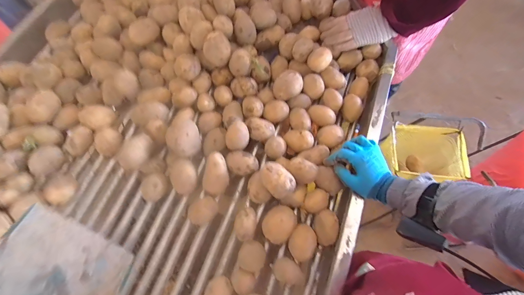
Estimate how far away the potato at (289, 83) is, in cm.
62.8
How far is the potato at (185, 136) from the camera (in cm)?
58.2
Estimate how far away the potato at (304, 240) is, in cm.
51.3
